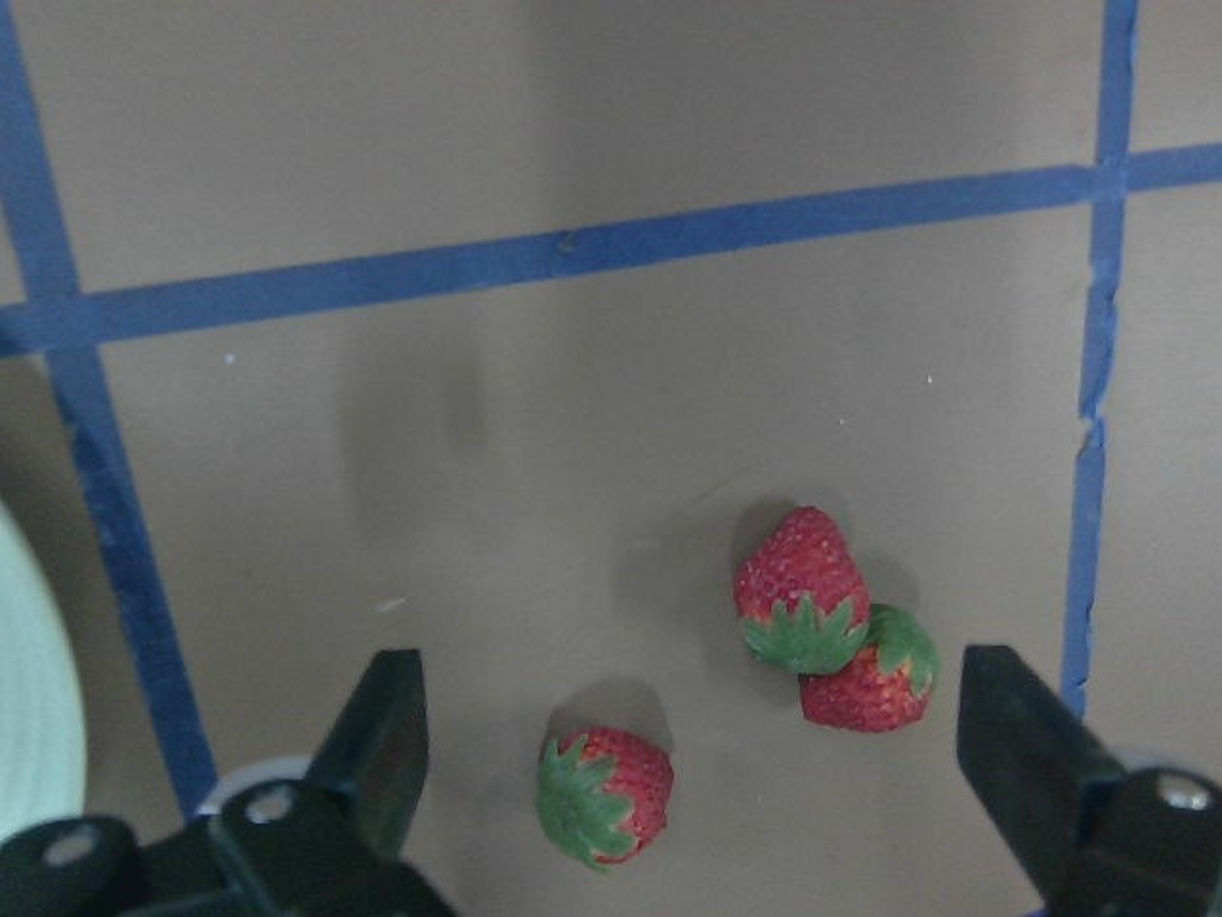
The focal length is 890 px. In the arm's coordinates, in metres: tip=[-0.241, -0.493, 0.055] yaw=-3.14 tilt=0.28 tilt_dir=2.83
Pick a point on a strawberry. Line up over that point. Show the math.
Strawberry: pixel (604, 782)
Spot straight below the gripper: (612, 548)
Gap right in the image ≈ -0.008 m
Gap up in the image ≈ -0.048 m
Image right, in the arm's axes = (cos(yaw), sin(yaw)) = (cos(-3.14), sin(-3.14)) = (-1.000, -0.002)
Image up, in the arm's axes = (-sin(yaw), cos(yaw)) = (0.002, -1.000)
Move = gap right × image right + gap up × image up = -0.008 × (-1.000, -0.002) + (-0.048) × (0.002, -1.000) = (0.008, 0.048) m
Target = tip + move = (-0.241, -0.493) + (0.008, 0.048) = (-0.233, -0.445) m
Length of the move = √(0.008² + 0.048²) = 0.049 m
Lined up before the move (within 0.02 m)? 0.049 ≥ 0.02, so no
